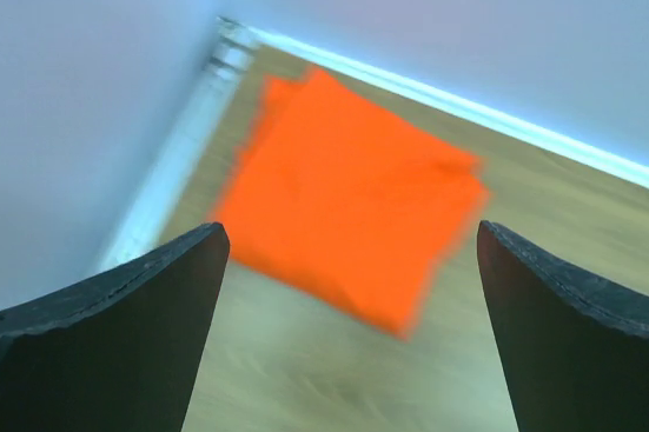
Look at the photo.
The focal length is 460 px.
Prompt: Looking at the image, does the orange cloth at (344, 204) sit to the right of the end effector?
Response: no

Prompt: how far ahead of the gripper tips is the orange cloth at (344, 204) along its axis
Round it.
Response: roughly 8 inches

